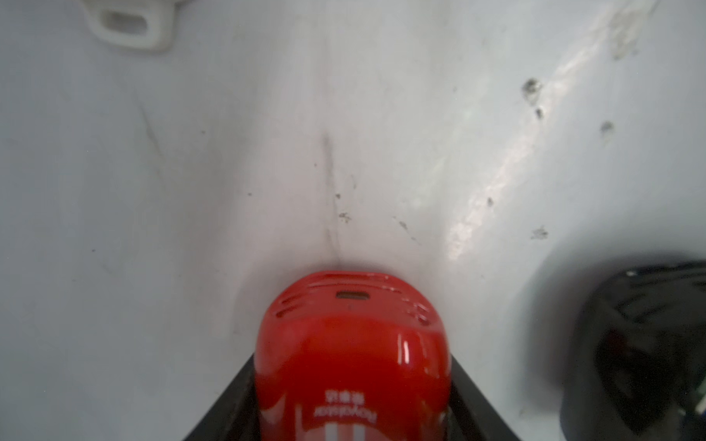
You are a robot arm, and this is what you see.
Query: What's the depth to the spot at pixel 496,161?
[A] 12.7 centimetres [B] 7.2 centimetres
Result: [B] 7.2 centimetres
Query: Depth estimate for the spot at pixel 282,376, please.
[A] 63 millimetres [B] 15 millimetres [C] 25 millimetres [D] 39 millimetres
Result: [A] 63 millimetres
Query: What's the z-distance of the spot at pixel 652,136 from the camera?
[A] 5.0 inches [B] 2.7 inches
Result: [B] 2.7 inches
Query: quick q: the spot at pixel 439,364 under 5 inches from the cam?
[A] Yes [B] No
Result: [A] Yes
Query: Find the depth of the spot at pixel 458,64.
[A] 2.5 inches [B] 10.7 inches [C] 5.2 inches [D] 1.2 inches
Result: [A] 2.5 inches
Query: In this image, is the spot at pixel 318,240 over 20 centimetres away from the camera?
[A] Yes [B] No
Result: [B] No
